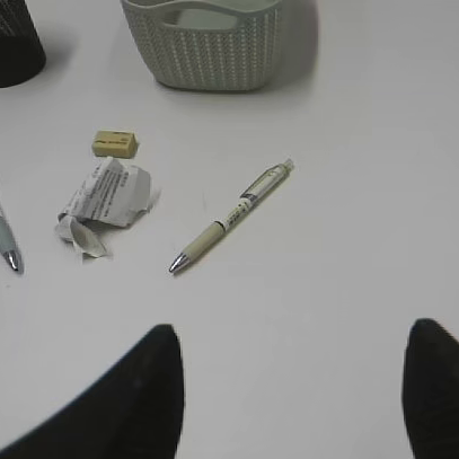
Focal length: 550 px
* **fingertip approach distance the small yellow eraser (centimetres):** 37.4
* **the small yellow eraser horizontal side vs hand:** left
